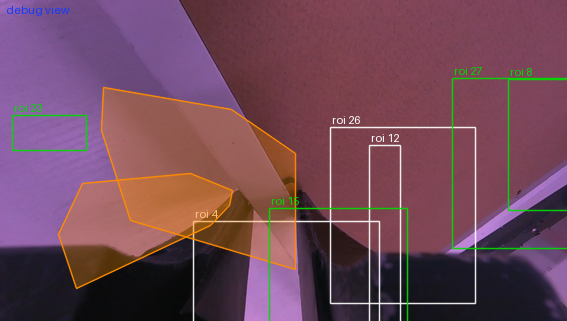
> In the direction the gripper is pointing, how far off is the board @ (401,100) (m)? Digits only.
0.036
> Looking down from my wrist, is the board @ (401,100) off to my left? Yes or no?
no
